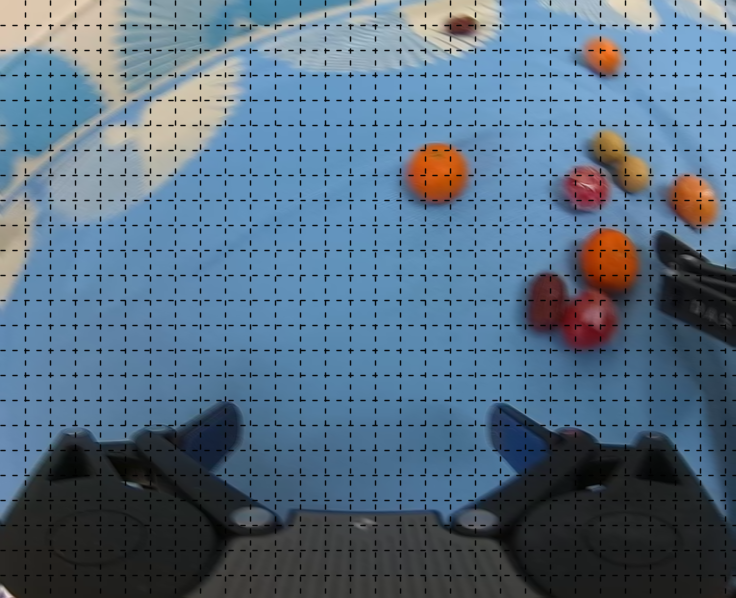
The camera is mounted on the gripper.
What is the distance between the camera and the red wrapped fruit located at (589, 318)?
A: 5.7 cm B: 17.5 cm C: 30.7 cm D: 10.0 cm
B: 17.5 cm
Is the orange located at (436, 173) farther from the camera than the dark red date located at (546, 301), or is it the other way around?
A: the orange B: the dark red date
A: the orange
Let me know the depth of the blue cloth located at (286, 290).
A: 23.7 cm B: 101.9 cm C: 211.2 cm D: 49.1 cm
A: 23.7 cm
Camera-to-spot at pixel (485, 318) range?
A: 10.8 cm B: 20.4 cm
B: 20.4 cm
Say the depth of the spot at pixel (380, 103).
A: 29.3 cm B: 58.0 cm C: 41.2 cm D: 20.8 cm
A: 29.3 cm
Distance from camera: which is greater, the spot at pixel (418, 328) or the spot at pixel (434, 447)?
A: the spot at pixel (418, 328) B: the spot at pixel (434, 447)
A: the spot at pixel (418, 328)
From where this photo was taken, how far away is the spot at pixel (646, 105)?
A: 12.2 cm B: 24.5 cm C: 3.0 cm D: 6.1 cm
B: 24.5 cm
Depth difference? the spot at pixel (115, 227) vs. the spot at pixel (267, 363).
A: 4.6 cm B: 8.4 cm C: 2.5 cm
B: 8.4 cm
